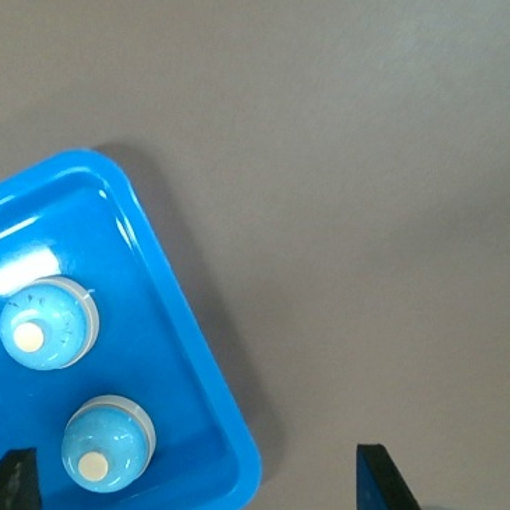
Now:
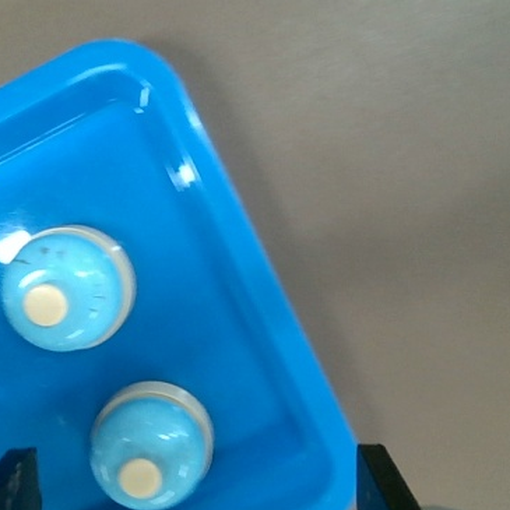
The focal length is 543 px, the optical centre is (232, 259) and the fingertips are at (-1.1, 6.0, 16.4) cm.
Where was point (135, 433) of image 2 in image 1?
[93, 433]
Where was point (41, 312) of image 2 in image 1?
[25, 342]
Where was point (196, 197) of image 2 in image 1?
[140, 261]
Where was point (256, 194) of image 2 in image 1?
[189, 257]
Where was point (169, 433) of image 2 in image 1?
[119, 435]
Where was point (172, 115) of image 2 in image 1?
[122, 202]
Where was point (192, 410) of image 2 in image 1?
[138, 417]
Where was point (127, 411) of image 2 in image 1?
[89, 416]
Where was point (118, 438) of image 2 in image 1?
[80, 436]
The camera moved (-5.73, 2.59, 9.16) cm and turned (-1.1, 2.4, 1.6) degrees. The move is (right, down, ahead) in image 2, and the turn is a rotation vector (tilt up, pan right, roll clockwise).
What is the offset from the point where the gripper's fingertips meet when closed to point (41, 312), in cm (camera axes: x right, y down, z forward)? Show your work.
In image 1: (25, 342)
Lens distortion: small
With the camera's turn undone = (25, 342) rotated by (1.1, -2.4, -1.6) degrees = (1, 339)
Parallax in x = 1 - 41 = -40 px
Pixels from centre = 1 - 232 = -231 px
Depth = (focal length × move right - pixels from centre × move ahead) / parallax = (543 × (-5.73) - (-231) × 9.16) / (-40) = (-3111.39 - (-2115.96)) / (-40) = -995.43 / (-40) = 24.9 cm
Right of the camera = (x - centre x) × depth / focal length = (41 - 232) × 24.9 / 543 = -8.8 cm
Down from the camera = (y - centre y) × depth / focal length = (312 - 259) × 24.9 / 543 = 2.4 cm
Offset = (right, down, depth) - fingertips = (-8.8, 2.4, 24.9) - (-1.1, 6.0, 16.4) = (-7.7, -3.6, 8.5) cm
Would the fingertips close on that exact spot? no
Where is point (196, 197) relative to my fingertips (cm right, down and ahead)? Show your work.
In image 1: (140, 261)
Lens distortion: small
With the camera's turn undone = (140, 261) rotated by (1.1, -2.4, -1.6) degrees = (116, 253)
Parallax in x = 116 - 196 = -80 px
Pixels from centre = 116 - 232 = -116 px
Depth = (focal length × move right - pixels from centre × move ahead) / parallax = (543 × (-5.73) - (-116) × 9.16) / (-80) = (-3111.39 - (-1062.56)) / (-80) = -2048.83 / (-80) = 25.6 cm
Right of the camera = (x - centre x) × depth / focal length = (196 - 232) × 25.6 / 543 = -1.7 cm
Down from the camera = (y - centre y) × depth / focal length = (197 - 259) × 25.6 / 543 = -2.9 cm
Offset = (right, down, depth) - fingertips = (-1.7, -2.9, 25.6) - (-1.1, 6.0, 16.4) = (-0.6, -8.9, 9.2) cm
Would the fingertips close on that exact spot? no
